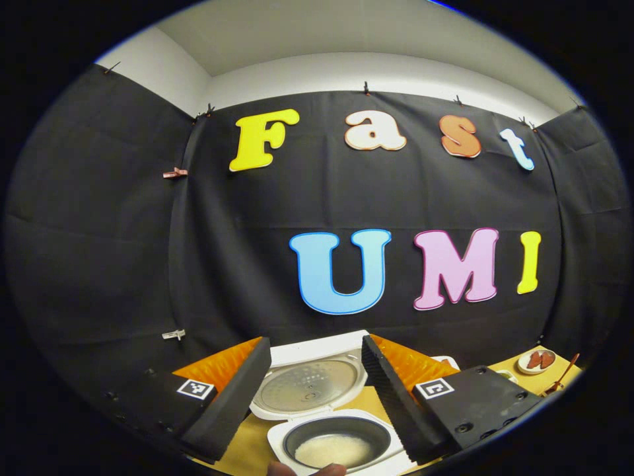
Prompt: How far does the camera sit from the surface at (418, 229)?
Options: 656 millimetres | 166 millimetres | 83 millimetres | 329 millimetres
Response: 656 millimetres

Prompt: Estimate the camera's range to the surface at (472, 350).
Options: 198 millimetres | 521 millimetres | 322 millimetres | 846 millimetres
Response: 521 millimetres

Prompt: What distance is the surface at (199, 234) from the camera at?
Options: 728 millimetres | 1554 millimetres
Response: 728 millimetres

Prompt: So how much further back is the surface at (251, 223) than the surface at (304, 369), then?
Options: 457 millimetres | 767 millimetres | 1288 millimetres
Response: 457 millimetres

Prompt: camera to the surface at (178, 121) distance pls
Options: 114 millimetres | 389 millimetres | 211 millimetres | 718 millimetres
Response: 718 millimetres

